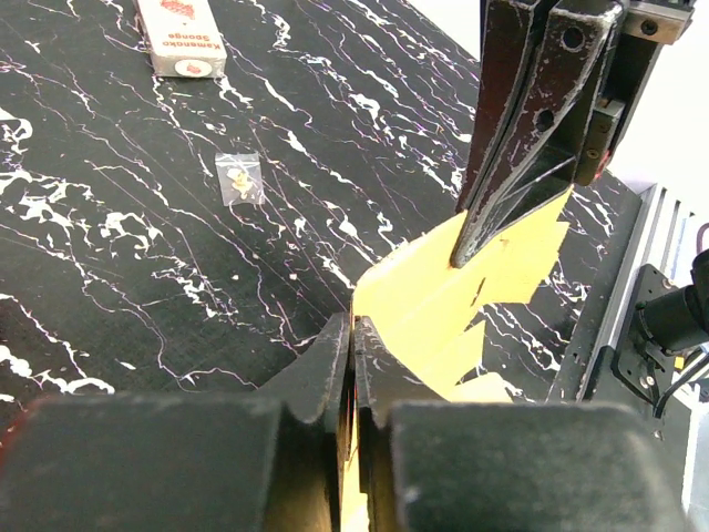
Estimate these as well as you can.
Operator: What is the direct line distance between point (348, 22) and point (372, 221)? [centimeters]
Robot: 32.4 cm.
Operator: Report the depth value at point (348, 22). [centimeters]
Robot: 58.4 cm.
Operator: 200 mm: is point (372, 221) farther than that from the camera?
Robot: Yep.
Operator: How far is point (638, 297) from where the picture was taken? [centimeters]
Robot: 52.3 cm.
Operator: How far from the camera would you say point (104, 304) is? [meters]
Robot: 0.307 m.
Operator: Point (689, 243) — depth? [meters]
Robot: 0.653 m.
